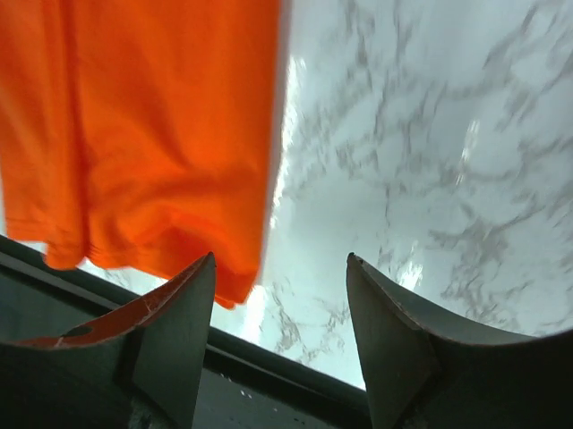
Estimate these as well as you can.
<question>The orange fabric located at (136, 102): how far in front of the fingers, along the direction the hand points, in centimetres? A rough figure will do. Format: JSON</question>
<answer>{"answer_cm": 9}</answer>
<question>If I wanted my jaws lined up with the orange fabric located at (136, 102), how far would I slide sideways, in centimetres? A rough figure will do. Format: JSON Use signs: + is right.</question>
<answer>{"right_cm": -8}</answer>
